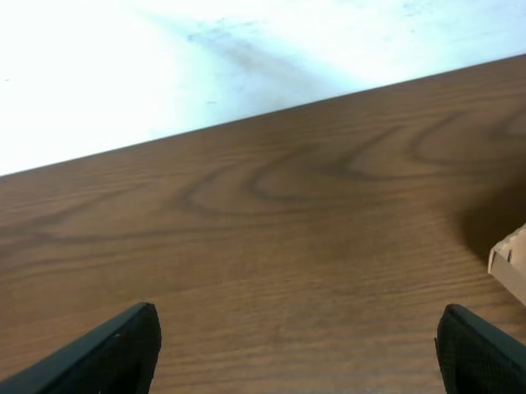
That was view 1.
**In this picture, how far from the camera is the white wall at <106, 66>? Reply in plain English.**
I'd estimate 14.9 in.

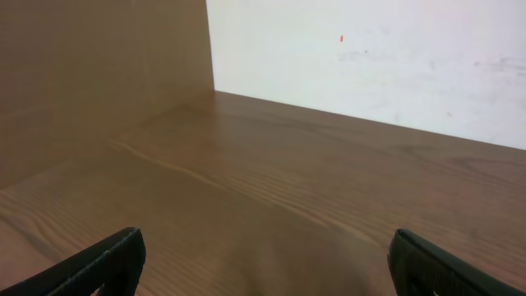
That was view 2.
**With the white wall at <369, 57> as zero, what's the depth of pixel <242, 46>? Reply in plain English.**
I'd say 5.2 in.

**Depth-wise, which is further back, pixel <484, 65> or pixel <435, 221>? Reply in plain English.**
Pixel <484, 65> is farther.

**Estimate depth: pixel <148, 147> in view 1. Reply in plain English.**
Estimated at 19.5 in.

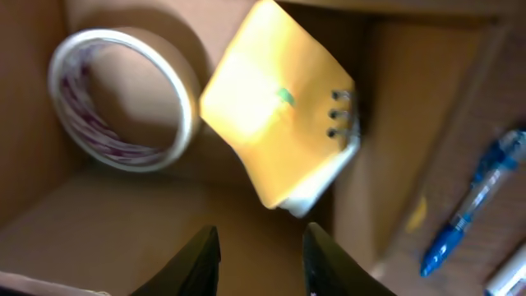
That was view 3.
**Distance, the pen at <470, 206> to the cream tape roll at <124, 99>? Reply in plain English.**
9.9 in or so.

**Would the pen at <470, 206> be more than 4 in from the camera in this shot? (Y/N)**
Y

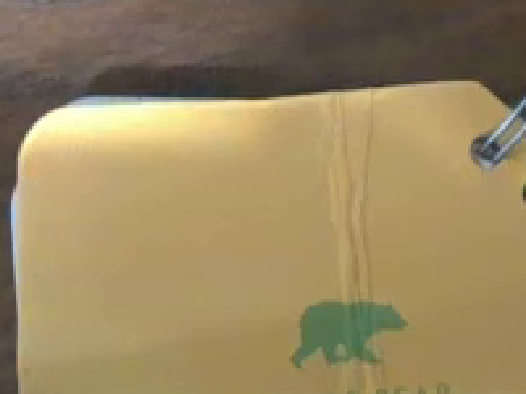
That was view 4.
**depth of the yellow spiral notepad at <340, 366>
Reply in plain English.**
I'd estimate 4.1 in.

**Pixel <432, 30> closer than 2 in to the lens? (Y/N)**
N

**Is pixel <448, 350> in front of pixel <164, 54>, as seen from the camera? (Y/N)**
Y

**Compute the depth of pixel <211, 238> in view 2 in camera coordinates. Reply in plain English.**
The depth is 12.6 in.

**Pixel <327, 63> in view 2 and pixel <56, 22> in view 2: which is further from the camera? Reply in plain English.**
It's pixel <327, 63> in view 2.

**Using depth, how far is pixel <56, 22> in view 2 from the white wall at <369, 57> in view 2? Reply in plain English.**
About 22.2 in.

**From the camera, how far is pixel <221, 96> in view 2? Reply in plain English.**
29.4 in from the camera.

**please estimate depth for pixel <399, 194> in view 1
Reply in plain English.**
Pixel <399, 194> in view 1 sits about 15.8 in away.

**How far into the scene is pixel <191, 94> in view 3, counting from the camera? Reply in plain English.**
Roughly 6.3 in.

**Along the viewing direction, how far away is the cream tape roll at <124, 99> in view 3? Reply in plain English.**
7.2 in or so.

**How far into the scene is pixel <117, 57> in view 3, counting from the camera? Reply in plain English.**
The camera is 6.7 in from pixel <117, 57> in view 3.

